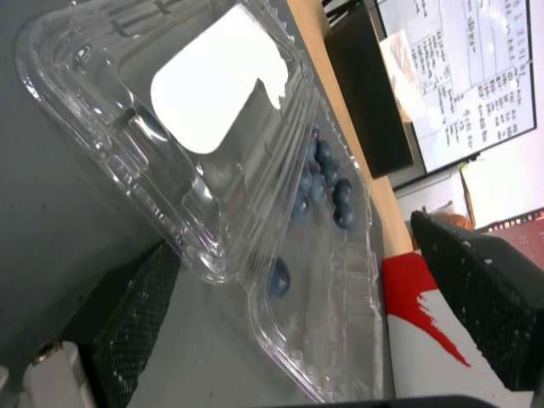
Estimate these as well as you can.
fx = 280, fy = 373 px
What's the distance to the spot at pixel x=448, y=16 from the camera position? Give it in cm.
207.4 cm
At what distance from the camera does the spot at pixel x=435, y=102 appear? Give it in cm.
246.3 cm
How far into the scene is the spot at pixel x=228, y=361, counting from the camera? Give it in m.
0.131 m
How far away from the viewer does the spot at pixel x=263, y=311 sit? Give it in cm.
15.9 cm
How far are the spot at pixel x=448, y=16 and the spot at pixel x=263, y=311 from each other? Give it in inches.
102.3 in
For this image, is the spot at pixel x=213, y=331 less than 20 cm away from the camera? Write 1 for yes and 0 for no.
1
